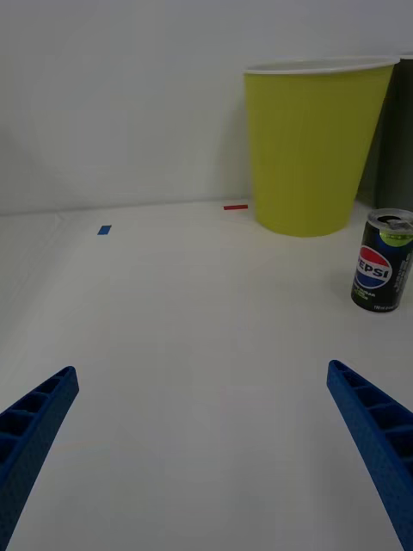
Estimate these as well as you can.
**Question:** Please report the distance between the lens and the light green bin @ <311, 143>.
**Answer:** about 0.447 metres

**Question:** How far away from the viewer does the surface at <274, 83> sit?
**Answer:** about 0.415 metres

**Question:** Could you estimate how far the surface at <181, 525> is from the camera?
**Answer:** about 0.220 metres

**Question:** For this image, determine the depth of the surface at <372, 188>.
**Answer:** about 0.662 metres

**Question:** Quick sanity check: the surface at <54, 263> more than 0.22 metres out from the camera?
**Answer:** yes

**Question:** Q: distance between the light green bin @ <311, 143> and the surface at <256, 120>?
**Answer:** about 0.083 metres

**Question:** Find the distance between the surface at <243, 44> and the surface at <181, 525>.
**Answer:** about 0.623 metres

